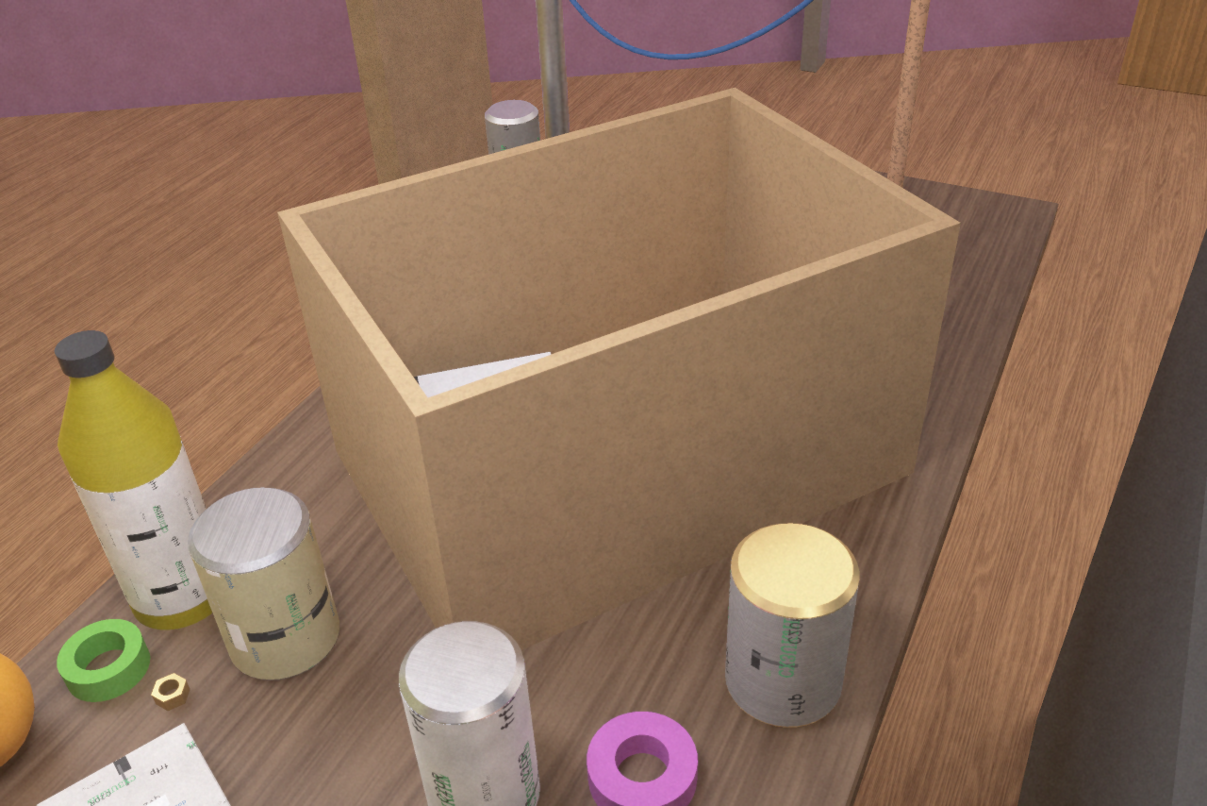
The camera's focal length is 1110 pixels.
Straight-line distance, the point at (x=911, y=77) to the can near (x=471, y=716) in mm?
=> 695 mm
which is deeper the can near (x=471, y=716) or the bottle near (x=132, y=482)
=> the bottle
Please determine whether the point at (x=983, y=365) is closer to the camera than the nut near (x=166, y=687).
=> no
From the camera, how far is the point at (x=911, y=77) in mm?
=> 976 mm
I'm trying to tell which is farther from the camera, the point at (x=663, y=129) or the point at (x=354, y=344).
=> the point at (x=663, y=129)
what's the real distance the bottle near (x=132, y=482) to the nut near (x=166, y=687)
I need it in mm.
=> 141 mm
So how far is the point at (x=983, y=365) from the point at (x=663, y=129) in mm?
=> 347 mm
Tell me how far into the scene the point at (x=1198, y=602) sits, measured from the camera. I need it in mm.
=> 605 mm
